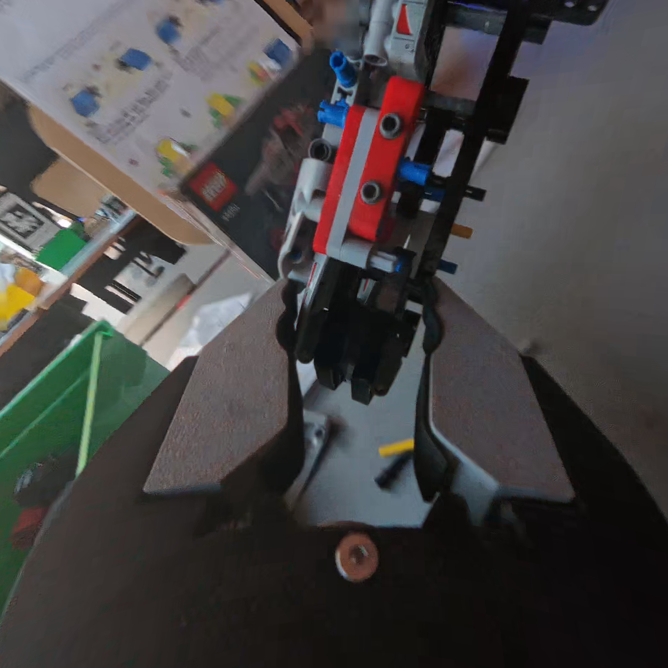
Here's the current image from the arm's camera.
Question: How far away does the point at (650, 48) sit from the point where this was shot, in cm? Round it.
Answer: ~25 cm.

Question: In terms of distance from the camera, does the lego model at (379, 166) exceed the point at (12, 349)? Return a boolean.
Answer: False

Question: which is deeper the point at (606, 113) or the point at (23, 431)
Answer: The point at (23, 431).

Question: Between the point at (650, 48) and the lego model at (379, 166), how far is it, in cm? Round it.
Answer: ~35 cm.

